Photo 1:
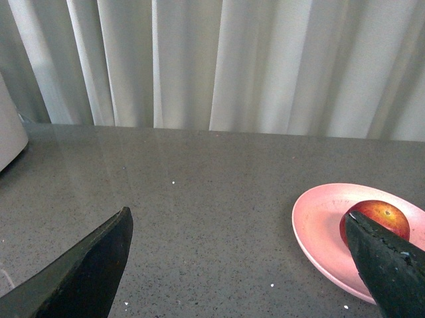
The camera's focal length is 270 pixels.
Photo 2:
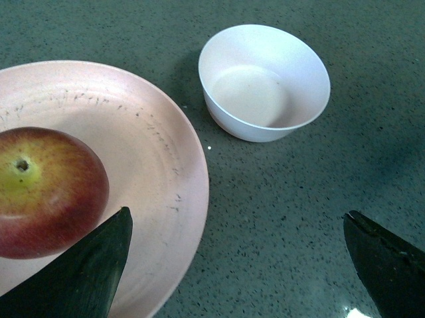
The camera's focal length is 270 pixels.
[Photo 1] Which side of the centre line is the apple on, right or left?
right

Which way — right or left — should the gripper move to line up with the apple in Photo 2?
left

